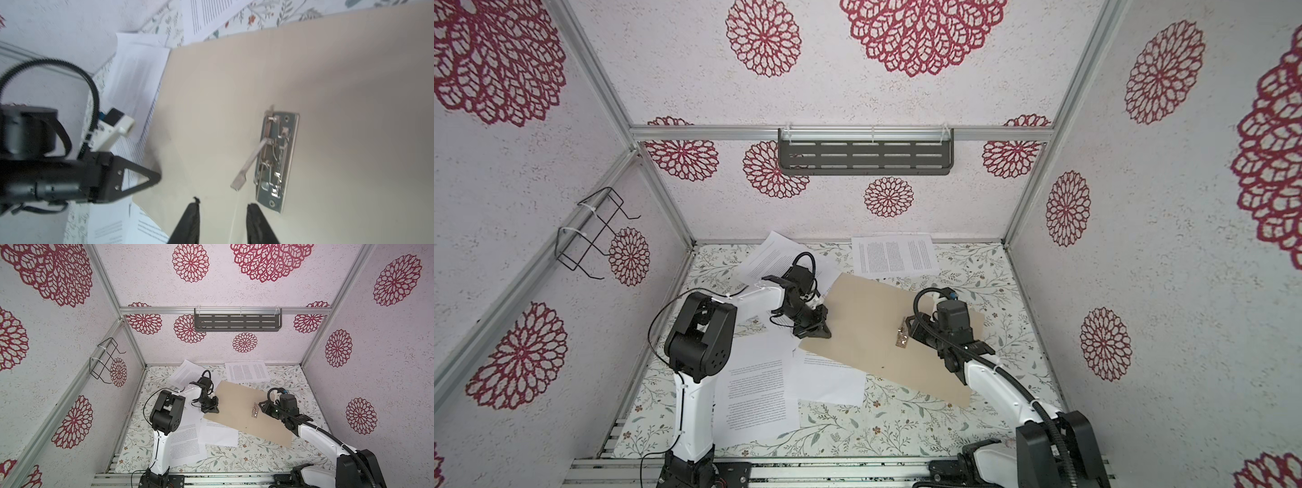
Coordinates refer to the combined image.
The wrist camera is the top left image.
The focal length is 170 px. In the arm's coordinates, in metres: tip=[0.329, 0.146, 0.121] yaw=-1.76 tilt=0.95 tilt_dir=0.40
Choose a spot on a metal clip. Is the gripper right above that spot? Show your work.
Metal clip: at (277, 159)
Where the gripper would land: (288, 191)
Error right in the image ≈ -0.009 m
Error up in the image ≈ 0.030 m
Image right, in the arm's axes = (cos(yaw), sin(yaw)) = (cos(-1.76), sin(-1.76)) = (-0.188, -0.982)
Image up, in the arm's axes = (-sin(yaw), cos(yaw)) = (0.982, -0.188)
Move = error right · image right + error up · image up = -0.009 · (-0.188, -0.982) + 0.030 · (0.982, -0.188) = (0.031, 0.003) m
Goal = tip + move = (0.329, 0.146) + (0.031, 0.003) = (0.360, 0.149) m
Length of the move = √(0.031² + 0.003²) = 0.031 m
Lined up (within 0.02 m)? 0.031 ≥ 0.02, so no
